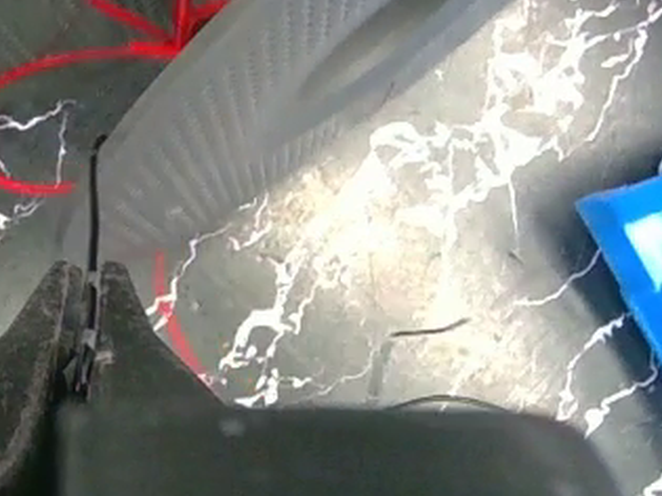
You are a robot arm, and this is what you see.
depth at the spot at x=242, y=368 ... 41.3 cm
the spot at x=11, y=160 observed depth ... 39.8 cm
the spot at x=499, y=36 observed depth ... 43.6 cm
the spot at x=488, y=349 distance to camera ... 43.1 cm
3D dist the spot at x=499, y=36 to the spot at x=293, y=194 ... 11.9 cm
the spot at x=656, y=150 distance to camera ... 44.7 cm
